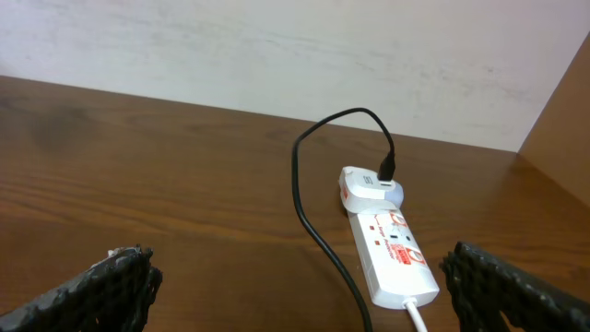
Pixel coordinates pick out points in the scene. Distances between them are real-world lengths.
Between point (319, 231) and point (562, 96), how far is it?
Answer: About 23.4 inches apart.
Estimate the distance from the camera to point (544, 94).
Answer: Roughly 23.8 inches.
how far apart point (75, 308) and point (240, 183)
Answer: It comes to 13.1 inches.
How far into the scene is point (319, 231), counting from the camera?
Answer: About 13.6 inches.
